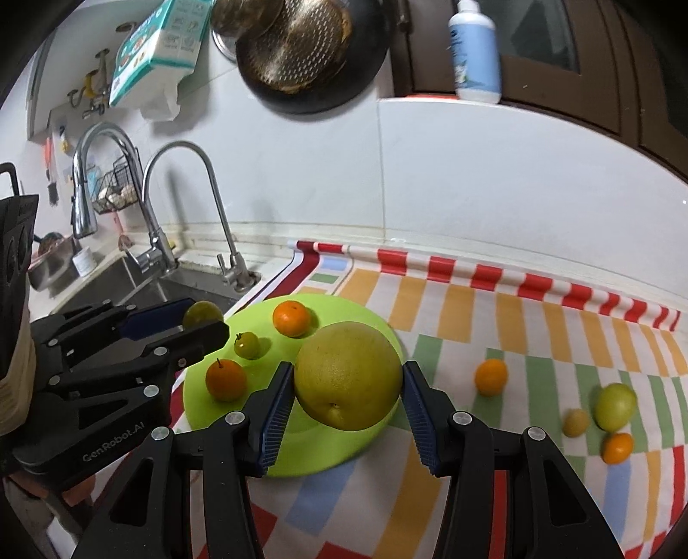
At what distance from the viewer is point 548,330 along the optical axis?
0.261m

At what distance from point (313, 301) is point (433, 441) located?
0.884 ft

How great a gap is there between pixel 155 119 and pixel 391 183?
0.510 metres

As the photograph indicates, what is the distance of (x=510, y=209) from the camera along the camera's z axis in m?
0.282

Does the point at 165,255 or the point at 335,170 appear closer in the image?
the point at 335,170

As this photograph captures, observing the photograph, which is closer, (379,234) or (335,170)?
(335,170)

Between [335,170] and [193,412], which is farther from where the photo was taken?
[335,170]

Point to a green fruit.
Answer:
(615, 406)

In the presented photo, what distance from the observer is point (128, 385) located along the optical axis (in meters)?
0.080

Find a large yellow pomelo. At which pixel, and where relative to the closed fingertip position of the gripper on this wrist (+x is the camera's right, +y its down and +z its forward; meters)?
[348,374], offset (-0.001, -0.007, -0.031)

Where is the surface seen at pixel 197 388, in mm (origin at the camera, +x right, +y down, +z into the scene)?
(-150, 92, 222)

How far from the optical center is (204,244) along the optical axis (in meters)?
0.547

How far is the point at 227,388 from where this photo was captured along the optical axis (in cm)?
21.0

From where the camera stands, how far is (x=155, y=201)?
0.565 meters

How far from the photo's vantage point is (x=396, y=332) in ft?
0.962

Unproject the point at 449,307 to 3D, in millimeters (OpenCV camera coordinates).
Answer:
(129, 14, 317)

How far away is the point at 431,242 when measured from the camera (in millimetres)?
358

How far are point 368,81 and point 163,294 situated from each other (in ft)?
1.746

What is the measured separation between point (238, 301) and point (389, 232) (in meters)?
0.260
